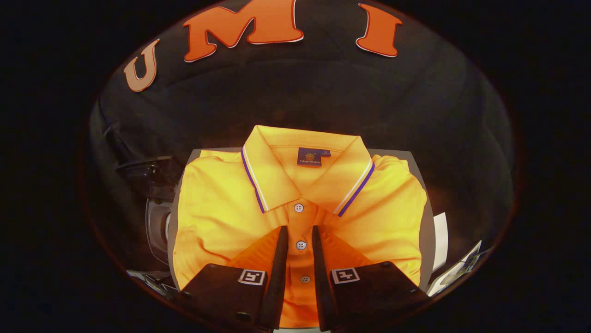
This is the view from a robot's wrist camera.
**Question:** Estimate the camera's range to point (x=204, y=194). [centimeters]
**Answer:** Somewhere near 13.4 centimeters.

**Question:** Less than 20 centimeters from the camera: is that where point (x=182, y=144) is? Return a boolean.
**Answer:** false

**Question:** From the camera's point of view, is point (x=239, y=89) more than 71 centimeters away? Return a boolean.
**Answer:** false

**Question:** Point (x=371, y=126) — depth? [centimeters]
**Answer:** Approximately 58.5 centimeters.

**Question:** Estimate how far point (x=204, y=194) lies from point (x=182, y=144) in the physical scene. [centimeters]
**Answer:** It comes to 68.4 centimeters.

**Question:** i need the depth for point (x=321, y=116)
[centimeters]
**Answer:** Point (x=321, y=116) sits about 53.7 centimeters away.

